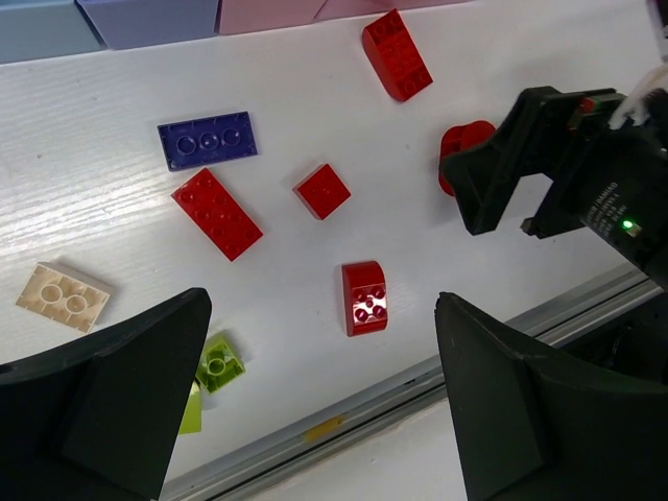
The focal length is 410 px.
If a zoomed-in crop is centered on the dark blue brick at (214,140) and I want it on the beige lego at (58,292) instead, which way do I slide the crop, left or right?
Left.

If you walked around to the far side and faced the camera, would the beige lego at (58,292) be on your left or right relative to the red lego at (203,197)?
Right.

Seen from the camera, to align the gripper with the dark blue brick at (214,140), should I move the gripper left or right?
Left.

If you swept your eyes down from the top edge of the picture, which of the beige lego at (58,292) or the red lego at (203,197) would you come to first?
The red lego.

